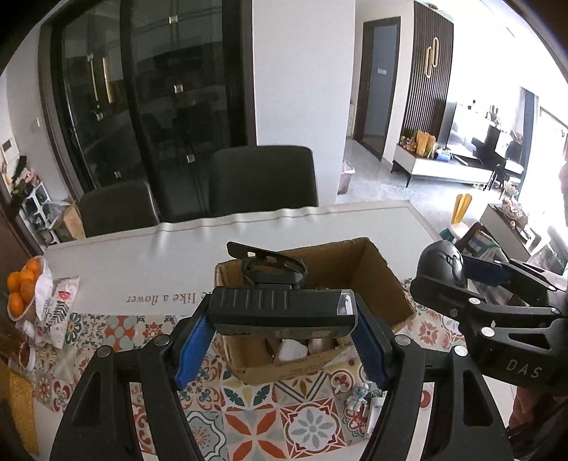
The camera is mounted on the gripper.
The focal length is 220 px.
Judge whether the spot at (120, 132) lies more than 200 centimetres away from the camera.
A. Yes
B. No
B
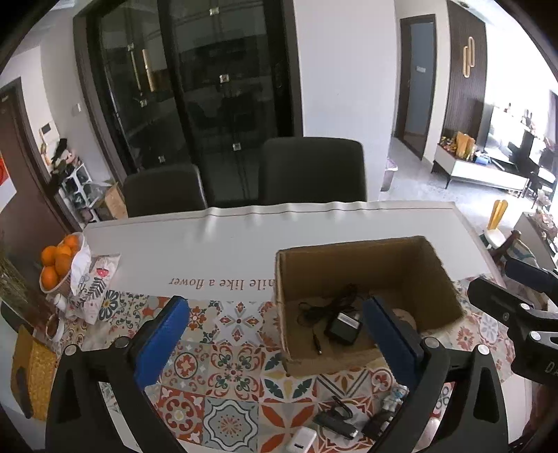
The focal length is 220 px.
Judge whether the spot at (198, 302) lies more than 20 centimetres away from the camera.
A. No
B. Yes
B
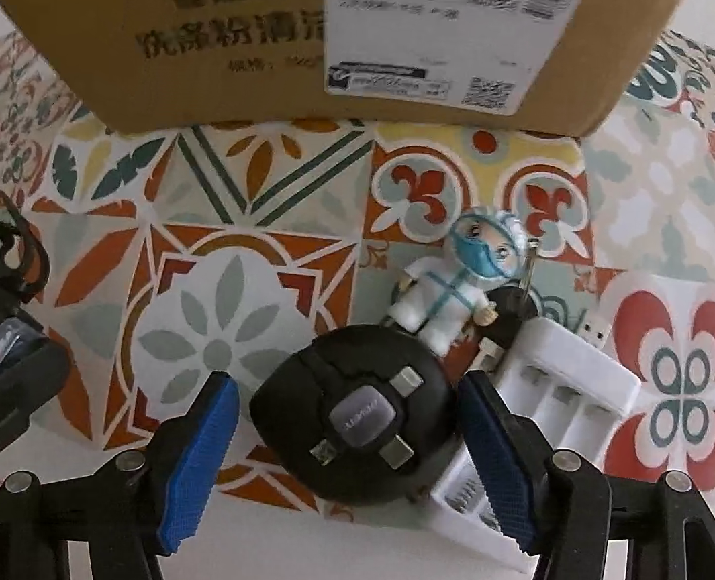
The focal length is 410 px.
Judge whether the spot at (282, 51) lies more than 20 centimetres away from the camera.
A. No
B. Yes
A
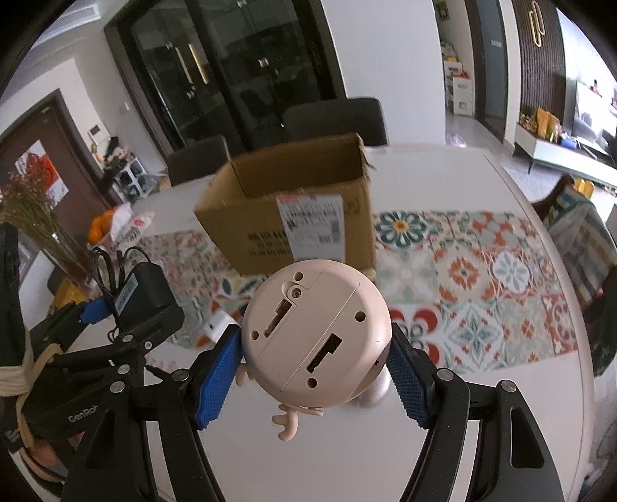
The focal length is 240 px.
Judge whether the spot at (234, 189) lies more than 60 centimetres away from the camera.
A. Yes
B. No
B
